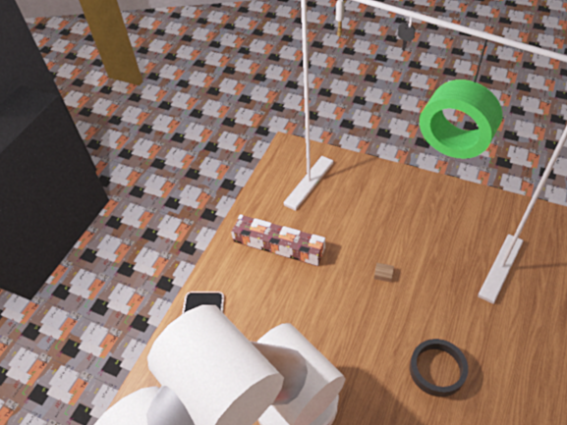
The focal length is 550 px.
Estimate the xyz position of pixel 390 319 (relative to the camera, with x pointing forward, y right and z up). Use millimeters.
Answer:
(997, 196, -196)

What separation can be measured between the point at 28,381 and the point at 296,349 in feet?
4.127

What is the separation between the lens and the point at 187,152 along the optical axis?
89.86 inches

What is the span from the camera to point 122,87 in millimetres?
2573

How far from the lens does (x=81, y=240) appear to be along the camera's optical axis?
2.027m

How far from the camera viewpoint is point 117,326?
1.800m

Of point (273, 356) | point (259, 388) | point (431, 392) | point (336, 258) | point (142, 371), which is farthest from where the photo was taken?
point (336, 258)

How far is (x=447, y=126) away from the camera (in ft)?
2.839

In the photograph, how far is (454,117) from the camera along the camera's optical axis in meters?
2.323

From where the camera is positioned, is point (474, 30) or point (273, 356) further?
point (474, 30)

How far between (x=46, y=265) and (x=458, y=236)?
4.690ft

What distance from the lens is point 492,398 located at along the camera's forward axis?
2.949 ft

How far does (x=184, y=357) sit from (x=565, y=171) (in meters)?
1.953

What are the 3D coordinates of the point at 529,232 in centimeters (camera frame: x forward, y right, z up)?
(109.9, 49.5, -4.0)

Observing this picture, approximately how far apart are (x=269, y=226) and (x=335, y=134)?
127.6 cm

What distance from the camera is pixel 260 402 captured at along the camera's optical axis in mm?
617

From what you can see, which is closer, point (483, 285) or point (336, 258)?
point (483, 285)
